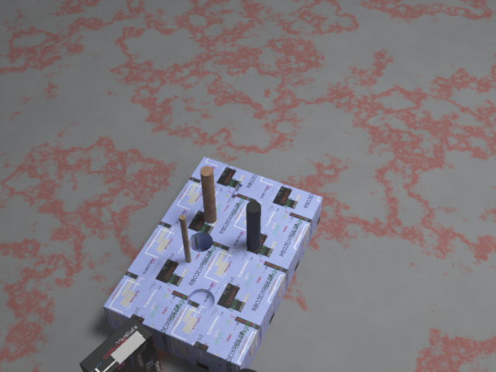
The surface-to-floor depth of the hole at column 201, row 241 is 2.5 cm.
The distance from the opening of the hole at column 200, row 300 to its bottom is 0.5 cm.
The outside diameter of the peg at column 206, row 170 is 1.1 cm.
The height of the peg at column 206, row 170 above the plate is 6.7 cm.
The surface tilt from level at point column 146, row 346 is 89 degrees.
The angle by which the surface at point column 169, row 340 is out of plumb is 0 degrees.
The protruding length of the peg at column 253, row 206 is 5.5 cm.
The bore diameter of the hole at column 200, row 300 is 2.3 cm.
